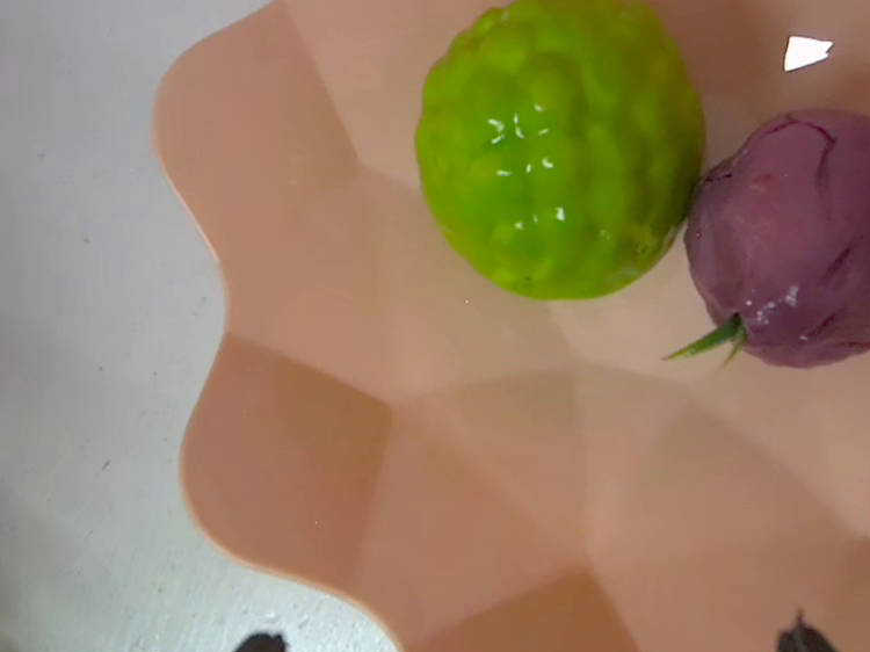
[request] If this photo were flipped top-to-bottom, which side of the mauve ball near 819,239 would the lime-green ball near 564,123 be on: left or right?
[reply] Left
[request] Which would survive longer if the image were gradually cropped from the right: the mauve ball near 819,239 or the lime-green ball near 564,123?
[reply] The lime-green ball
